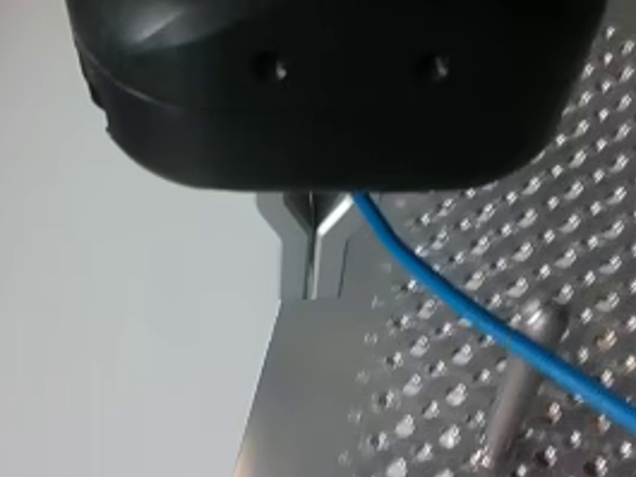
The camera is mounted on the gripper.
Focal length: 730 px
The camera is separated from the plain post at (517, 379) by 24 centimetres.
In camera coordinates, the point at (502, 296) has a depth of 36 centimetres.
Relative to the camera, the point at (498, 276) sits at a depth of 37 centimetres.
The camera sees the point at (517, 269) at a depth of 37 centimetres.
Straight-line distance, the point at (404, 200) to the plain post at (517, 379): 17 centimetres.
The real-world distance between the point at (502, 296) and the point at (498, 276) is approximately 1 centimetre.
